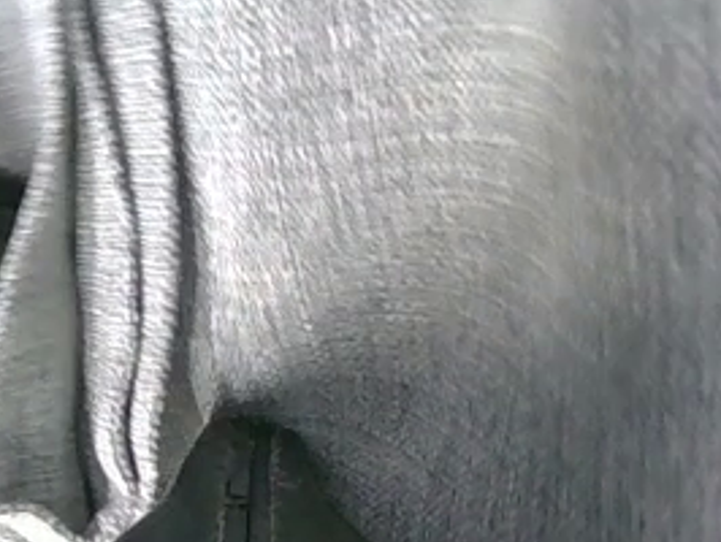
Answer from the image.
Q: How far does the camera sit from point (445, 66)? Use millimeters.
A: approx. 104 mm
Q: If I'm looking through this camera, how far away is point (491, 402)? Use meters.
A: approx. 0.113 m
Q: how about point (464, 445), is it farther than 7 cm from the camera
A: yes
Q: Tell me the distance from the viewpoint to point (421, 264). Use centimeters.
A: approx. 11.3 cm
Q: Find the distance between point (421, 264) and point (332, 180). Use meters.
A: approx. 0.013 m
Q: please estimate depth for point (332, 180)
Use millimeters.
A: approx. 114 mm
